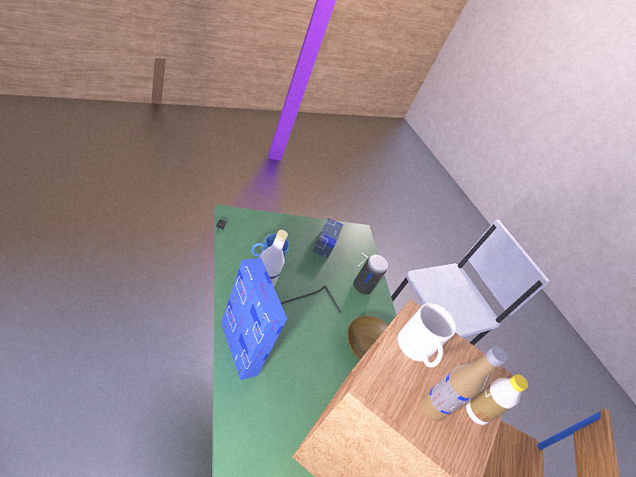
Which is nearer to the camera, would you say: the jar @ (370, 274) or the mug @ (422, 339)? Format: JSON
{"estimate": "mug"}

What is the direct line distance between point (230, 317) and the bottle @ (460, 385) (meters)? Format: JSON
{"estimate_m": 0.69}

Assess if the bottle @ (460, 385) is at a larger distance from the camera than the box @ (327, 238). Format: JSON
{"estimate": false}

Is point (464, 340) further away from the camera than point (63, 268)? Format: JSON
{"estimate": false}

